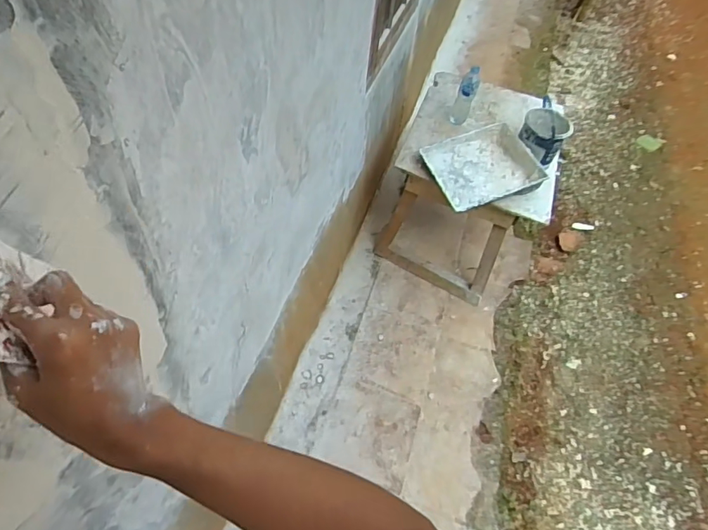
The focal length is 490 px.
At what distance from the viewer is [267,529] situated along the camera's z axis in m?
0.39

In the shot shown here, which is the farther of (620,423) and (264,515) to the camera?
(620,423)

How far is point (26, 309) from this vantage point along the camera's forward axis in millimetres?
338

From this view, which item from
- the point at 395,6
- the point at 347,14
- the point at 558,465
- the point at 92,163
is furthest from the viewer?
the point at 558,465

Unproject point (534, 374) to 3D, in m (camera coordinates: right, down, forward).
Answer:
(0.718, 0.430, 2.002)

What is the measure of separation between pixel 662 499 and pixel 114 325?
2.02 m

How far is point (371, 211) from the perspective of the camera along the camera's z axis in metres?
2.27

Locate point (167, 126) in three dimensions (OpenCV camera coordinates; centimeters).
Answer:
(-21.2, -15.8, 53.5)

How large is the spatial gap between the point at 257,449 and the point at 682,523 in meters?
1.92

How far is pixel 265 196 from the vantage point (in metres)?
0.90

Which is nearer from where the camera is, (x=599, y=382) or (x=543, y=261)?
(x=599, y=382)

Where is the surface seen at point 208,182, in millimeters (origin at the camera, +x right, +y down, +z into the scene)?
(-206, -118, 679)

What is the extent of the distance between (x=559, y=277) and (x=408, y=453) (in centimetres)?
118.2

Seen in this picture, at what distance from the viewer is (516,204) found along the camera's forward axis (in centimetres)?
164.5

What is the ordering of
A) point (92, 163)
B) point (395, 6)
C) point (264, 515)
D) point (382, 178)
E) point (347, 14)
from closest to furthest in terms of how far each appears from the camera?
point (264, 515) → point (92, 163) → point (347, 14) → point (395, 6) → point (382, 178)

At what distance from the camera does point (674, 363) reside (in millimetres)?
2100

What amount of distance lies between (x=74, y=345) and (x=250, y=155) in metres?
0.50

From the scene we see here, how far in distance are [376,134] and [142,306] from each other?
1.40m

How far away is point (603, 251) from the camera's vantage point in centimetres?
244.2

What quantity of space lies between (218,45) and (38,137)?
0.28m

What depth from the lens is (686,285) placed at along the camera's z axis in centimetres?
241.7

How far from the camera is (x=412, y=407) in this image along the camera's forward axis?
1718 mm
